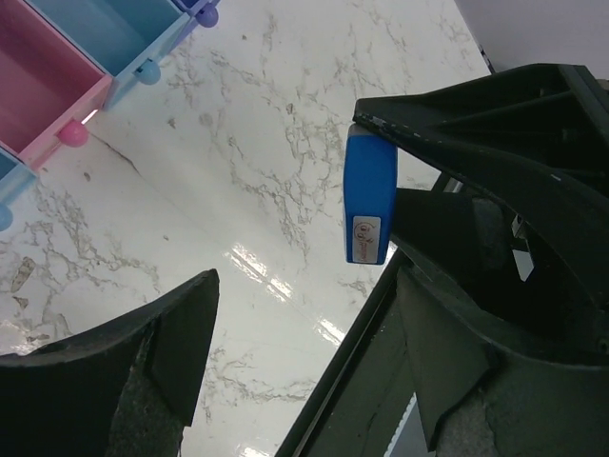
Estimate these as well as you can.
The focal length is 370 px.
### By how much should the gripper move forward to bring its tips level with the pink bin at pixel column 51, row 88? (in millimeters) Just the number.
182

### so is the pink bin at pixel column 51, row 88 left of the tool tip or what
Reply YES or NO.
YES.

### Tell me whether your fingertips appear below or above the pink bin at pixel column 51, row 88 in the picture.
Below.

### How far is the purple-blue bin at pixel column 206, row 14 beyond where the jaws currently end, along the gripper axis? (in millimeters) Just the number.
251

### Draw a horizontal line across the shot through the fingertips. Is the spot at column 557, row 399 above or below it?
Below.

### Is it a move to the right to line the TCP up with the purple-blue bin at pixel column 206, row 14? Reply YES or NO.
NO.

